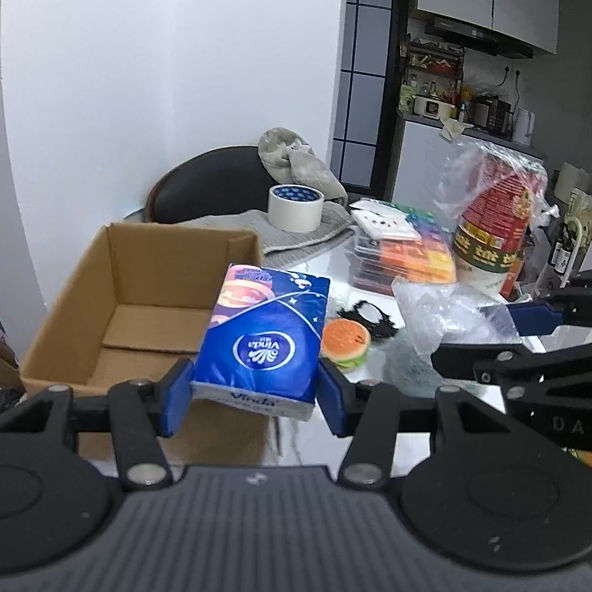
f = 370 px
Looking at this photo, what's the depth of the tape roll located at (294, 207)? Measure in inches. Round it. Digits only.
21
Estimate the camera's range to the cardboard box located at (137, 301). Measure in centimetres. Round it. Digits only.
39
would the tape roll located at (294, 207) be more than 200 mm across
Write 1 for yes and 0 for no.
0
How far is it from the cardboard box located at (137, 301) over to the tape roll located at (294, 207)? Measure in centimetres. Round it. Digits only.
27
